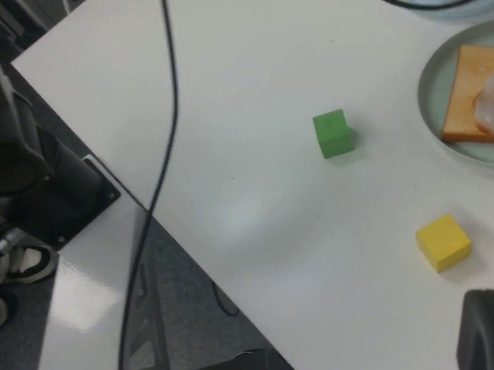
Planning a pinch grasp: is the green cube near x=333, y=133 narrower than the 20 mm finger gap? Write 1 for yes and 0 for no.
0
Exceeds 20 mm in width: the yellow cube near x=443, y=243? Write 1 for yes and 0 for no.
1
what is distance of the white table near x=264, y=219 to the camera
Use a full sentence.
The distance between the lens and the white table is 550 mm.
